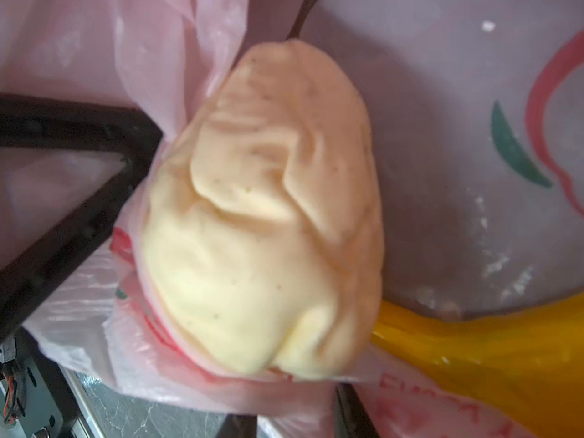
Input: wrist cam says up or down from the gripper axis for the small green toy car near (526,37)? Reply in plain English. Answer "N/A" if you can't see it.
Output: N/A
